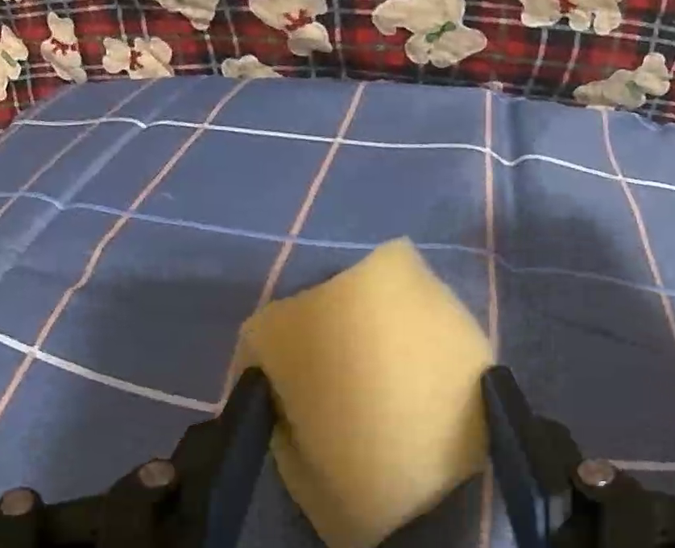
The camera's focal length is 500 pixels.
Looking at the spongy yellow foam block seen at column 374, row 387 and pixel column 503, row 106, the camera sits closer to the spongy yellow foam block seen at column 374, row 387.
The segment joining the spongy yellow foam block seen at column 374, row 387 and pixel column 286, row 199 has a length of 154 mm.
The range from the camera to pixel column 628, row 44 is 273 mm.
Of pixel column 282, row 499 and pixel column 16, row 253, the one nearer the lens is pixel column 282, row 499.
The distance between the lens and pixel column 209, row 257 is 215 mm.
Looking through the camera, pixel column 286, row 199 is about 245 mm away.
